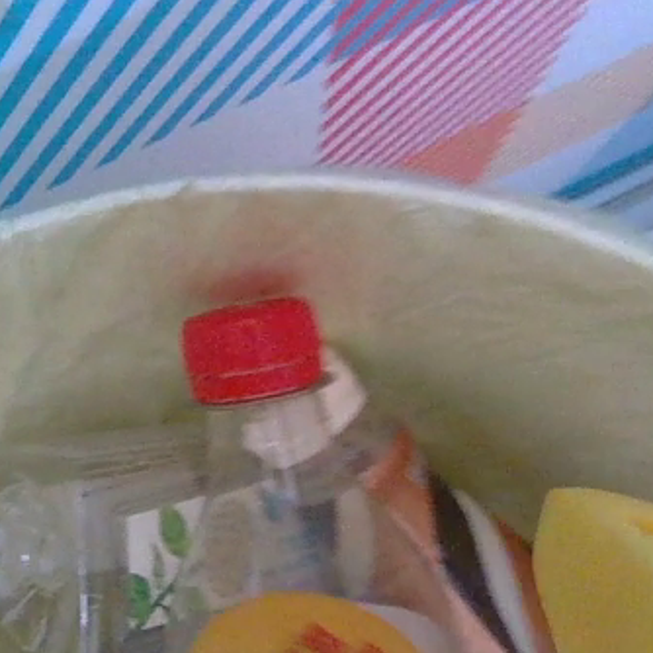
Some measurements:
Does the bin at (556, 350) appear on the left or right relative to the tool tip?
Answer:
Going by the photo, right.
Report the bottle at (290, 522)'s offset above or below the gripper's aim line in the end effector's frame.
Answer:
Shift 7 cm down.
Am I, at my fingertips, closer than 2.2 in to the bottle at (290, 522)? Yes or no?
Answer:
No
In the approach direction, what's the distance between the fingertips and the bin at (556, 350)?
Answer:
About 6 cm.
